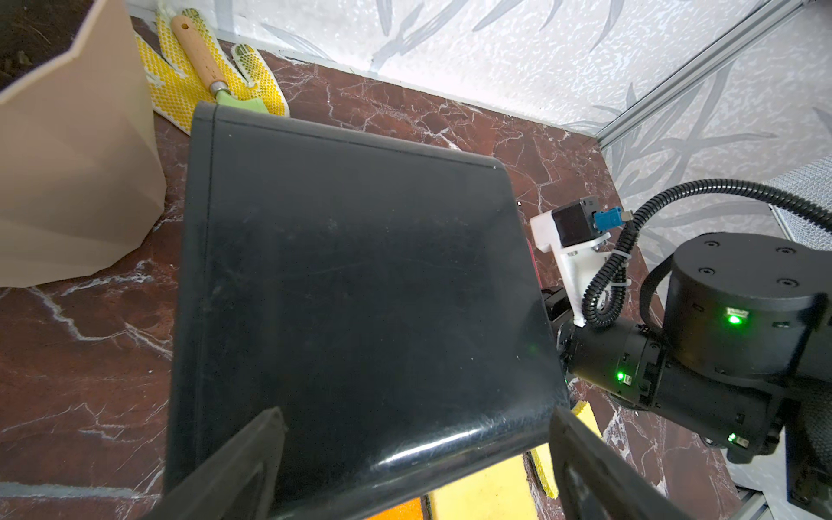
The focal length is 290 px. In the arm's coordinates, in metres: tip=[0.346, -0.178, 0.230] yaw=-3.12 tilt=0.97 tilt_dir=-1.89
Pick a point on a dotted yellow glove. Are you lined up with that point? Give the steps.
Dotted yellow glove: at (177, 91)
Where the gripper would land if lowered vertically: (380, 418)
Error right in the image: about -0.178 m
Error up in the image: about 0.284 m
Image right, in the arm's axes = (cos(yaw), sin(yaw)) = (cos(-3.12), sin(-3.12)) = (-1.000, -0.022)
Image up, in the arm's axes = (-sin(yaw), cos(yaw)) = (0.022, -1.000)
Move = error right * image right + error up * image up = -0.178 * (-1.000, -0.022) + 0.284 * (0.022, -1.000) = (0.184, -0.280) m
Goal = tip + move = (0.346, -0.178) + (0.184, -0.280) = (0.530, -0.458) m
Distance to move = sqrt(0.184^2 + (-0.280)^2) = 0.335 m
Lined up (within 0.02 m)? 0.335 >= 0.02, so no
